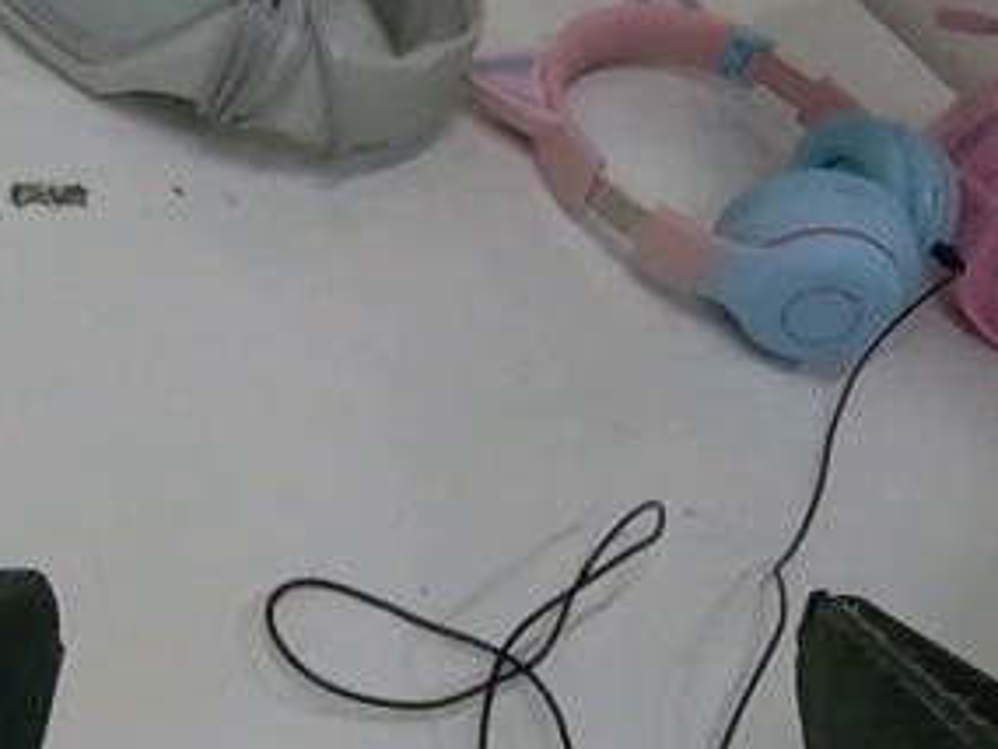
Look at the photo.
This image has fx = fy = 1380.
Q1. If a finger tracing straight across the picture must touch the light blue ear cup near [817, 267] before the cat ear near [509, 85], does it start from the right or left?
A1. Right.

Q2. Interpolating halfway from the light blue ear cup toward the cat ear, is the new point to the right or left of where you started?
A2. Left.

